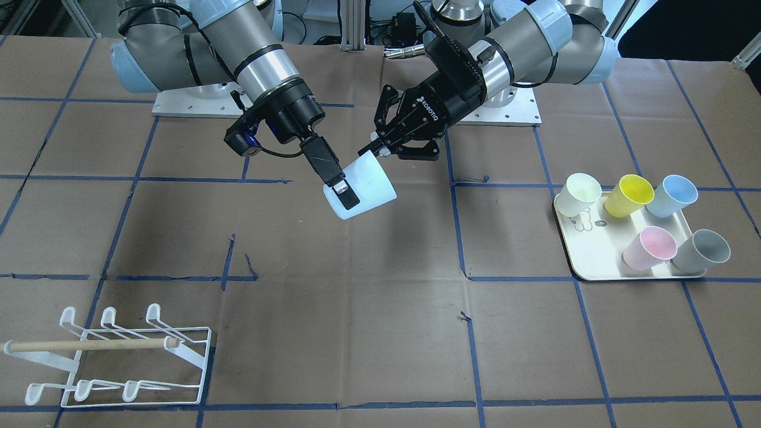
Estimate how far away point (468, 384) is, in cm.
76.4
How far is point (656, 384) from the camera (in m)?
0.777
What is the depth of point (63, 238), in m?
0.870
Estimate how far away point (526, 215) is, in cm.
94.9
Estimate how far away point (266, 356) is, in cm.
76.9
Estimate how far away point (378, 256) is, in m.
0.882
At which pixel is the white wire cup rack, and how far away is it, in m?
(159, 364), 0.752 m
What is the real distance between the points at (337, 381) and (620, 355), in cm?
54.6
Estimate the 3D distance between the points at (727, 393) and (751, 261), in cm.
32.0
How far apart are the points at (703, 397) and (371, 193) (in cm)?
74.6
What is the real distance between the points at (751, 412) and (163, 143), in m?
1.346
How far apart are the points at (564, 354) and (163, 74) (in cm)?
84.1
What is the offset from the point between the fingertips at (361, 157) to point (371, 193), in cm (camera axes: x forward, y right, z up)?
-3.0, 1.4, -5.3
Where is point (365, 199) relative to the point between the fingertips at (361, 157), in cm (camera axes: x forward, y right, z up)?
-2.8, 0.6, -6.1
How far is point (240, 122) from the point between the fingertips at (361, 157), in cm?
16.8
